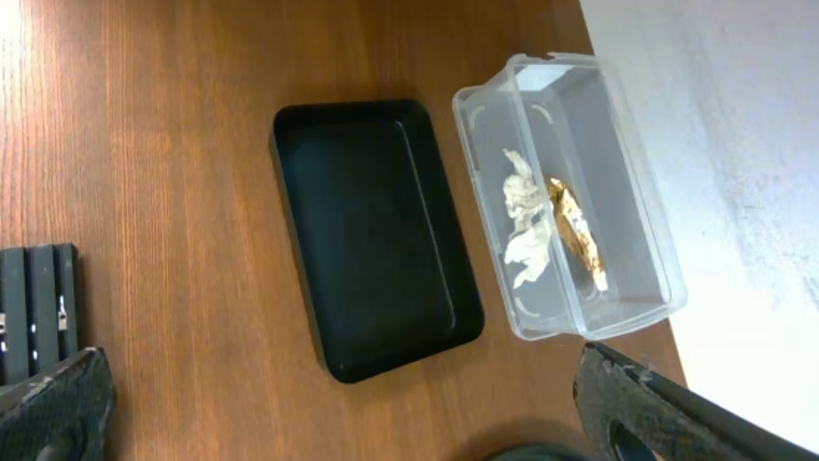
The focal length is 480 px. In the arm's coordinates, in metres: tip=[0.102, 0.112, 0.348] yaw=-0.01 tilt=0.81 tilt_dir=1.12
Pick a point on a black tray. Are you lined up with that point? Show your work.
Black tray: pixel (385, 268)
Where the gripper would land if lowered straight down: (178, 334)
Gap right in the picture: about 0.208 m
Gap up in the picture: about 0.070 m
Picture right, in the arm's axes = (cos(yaw), sin(yaw)) = (cos(-0.01), sin(-0.01)) = (1.000, -0.010)
Picture up, in the arm's axes = (-sin(yaw), cos(yaw)) = (0.010, 1.000)
Move = gap right * picture right + gap up * picture up = 0.208 * (1.000, -0.010) + 0.070 * (0.010, 1.000) = (0.209, 0.068) m
Goal = tip + move = (0.102, 0.112) + (0.209, 0.068) = (0.311, 0.180) m
Distance to move = sqrt(0.209^2 + 0.068^2) = 0.220 m
Lined up (within 0.02 m)? 0.220 >= 0.02, so no
